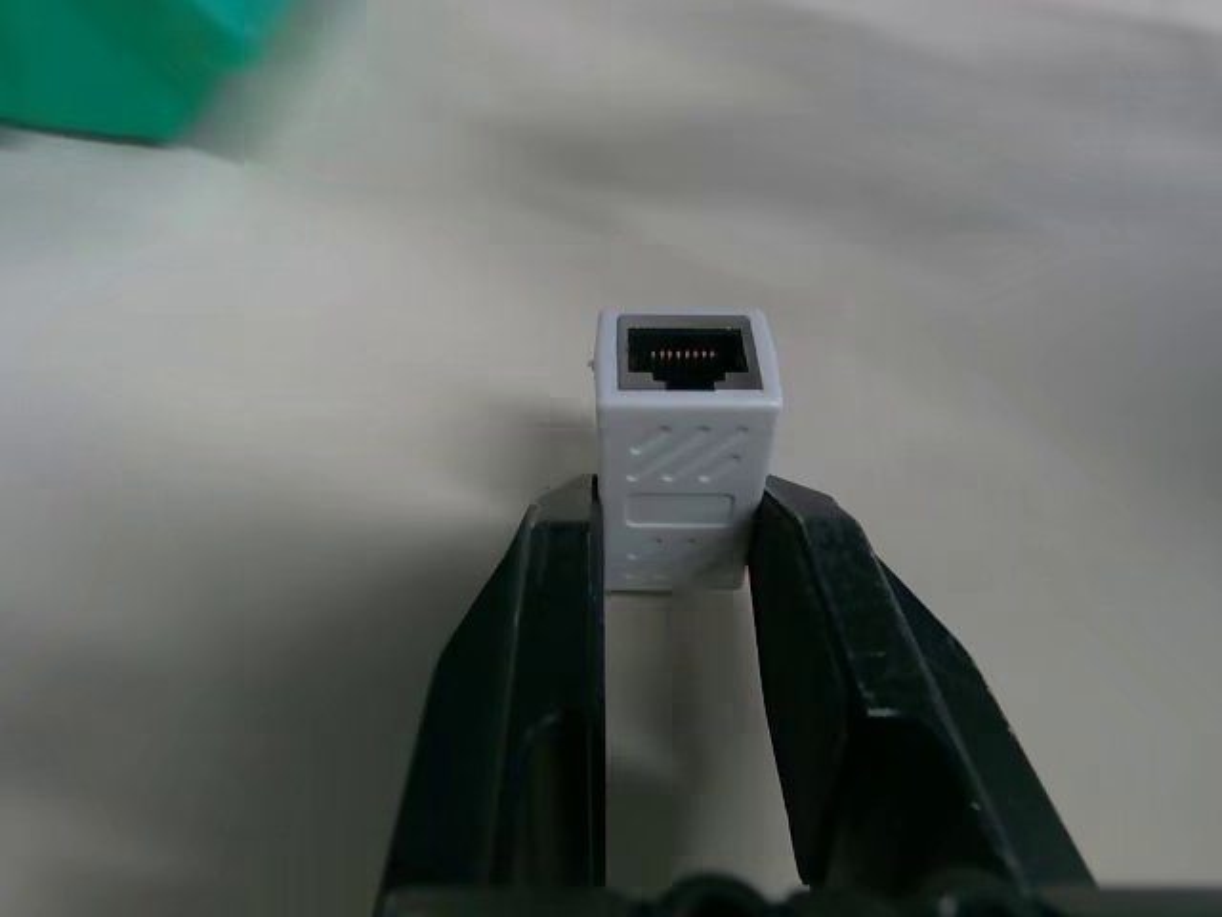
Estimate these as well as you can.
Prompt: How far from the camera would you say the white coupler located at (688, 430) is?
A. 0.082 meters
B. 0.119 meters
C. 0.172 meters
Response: A.

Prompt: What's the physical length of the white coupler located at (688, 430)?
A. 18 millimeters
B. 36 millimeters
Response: B.

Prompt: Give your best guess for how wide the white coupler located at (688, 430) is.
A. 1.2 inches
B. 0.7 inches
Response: B.

